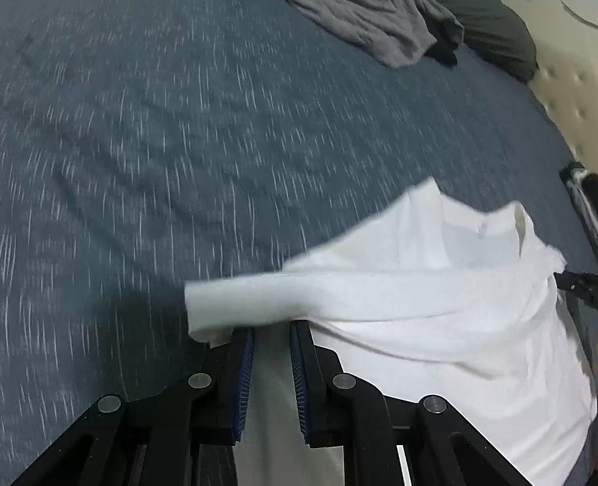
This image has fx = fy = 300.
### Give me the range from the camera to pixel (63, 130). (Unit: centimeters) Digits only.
10.4

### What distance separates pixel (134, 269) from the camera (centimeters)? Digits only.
10.0

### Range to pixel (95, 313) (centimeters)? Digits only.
8.7

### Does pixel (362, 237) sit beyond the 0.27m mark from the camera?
No.

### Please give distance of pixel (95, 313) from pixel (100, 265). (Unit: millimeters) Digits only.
18

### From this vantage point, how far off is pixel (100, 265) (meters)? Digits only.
0.094

